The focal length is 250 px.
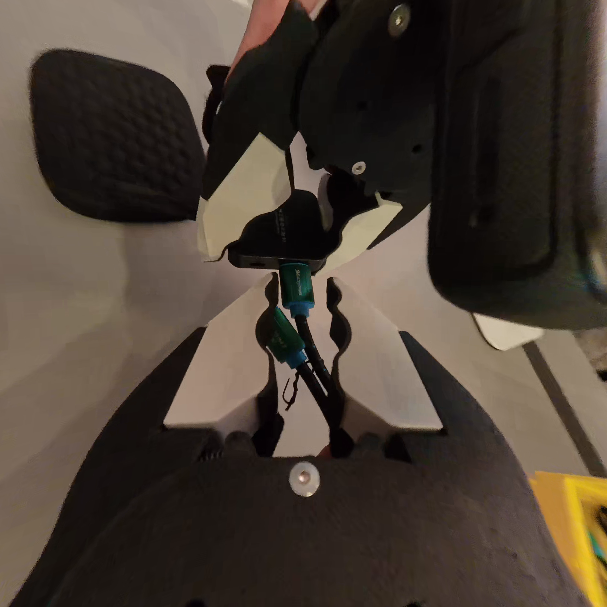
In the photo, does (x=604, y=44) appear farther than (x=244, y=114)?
No

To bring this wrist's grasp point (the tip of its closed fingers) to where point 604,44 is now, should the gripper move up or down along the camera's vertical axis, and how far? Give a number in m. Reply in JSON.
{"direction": "up", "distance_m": 0.018}

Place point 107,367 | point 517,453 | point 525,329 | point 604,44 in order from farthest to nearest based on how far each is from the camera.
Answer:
point 525,329
point 517,453
point 107,367
point 604,44

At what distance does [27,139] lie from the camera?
0.21 metres

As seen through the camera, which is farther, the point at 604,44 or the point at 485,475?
the point at 485,475

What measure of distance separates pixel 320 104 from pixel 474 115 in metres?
0.06

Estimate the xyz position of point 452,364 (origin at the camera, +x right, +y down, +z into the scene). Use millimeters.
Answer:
(183, 76, 313)

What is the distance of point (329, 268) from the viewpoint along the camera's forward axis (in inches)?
7.14

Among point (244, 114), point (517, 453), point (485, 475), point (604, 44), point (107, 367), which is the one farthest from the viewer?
point (517, 453)

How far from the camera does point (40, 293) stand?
17.5cm

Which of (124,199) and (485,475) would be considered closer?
(485,475)

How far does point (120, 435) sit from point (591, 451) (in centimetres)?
56.7

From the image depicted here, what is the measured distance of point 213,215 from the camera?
0.13 meters

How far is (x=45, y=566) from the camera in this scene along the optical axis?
42 mm

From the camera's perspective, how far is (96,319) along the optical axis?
0.599ft

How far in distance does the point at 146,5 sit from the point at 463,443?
54.8 cm

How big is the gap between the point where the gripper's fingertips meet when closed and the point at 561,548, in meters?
0.33

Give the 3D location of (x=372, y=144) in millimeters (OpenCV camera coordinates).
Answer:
(27, -61, 98)

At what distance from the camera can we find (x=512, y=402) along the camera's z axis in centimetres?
33.1

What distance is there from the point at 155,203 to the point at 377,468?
0.25m

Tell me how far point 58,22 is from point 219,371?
1.397 feet

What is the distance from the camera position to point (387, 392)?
7.1 cm

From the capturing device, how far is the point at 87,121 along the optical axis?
215 mm

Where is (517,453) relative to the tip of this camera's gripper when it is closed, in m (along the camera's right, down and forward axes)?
(0.252, 0.192, 0.147)

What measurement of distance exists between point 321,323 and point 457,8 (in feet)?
0.74

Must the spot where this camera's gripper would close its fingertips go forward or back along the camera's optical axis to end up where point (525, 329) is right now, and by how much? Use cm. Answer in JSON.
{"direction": "forward", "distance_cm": 24.9}

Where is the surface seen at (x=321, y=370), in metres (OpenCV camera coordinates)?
(0.009, 0.034, 0.130)
